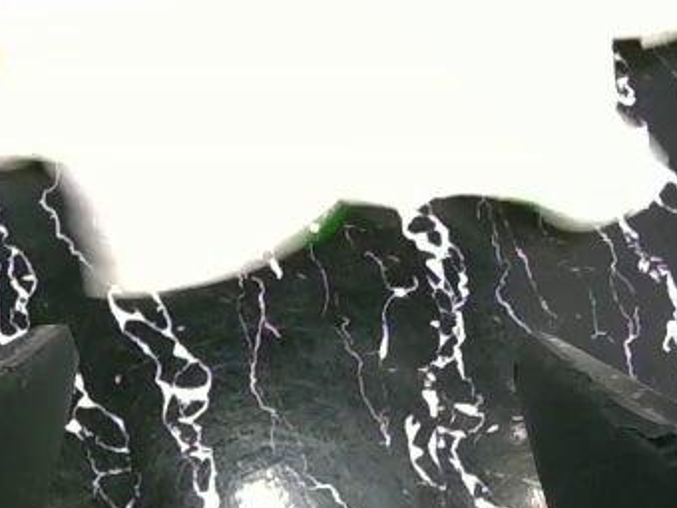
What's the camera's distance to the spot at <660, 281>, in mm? 470mm
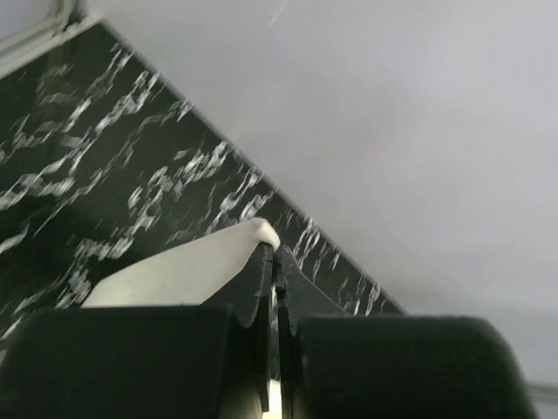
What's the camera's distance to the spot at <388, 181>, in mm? 520mm
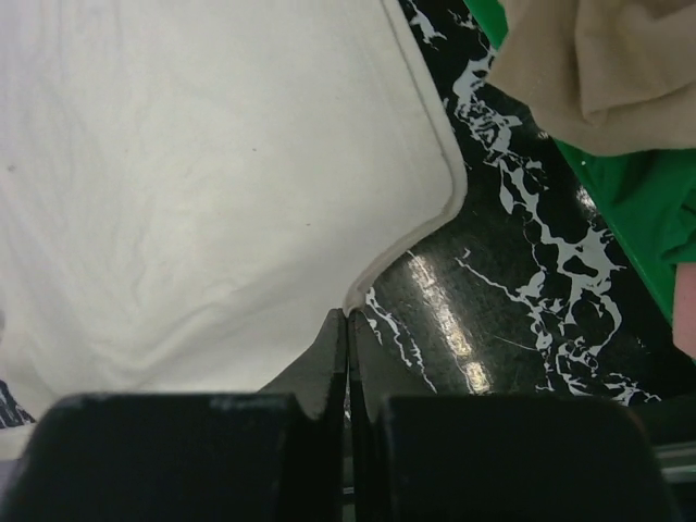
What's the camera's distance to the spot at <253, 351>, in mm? 363mm
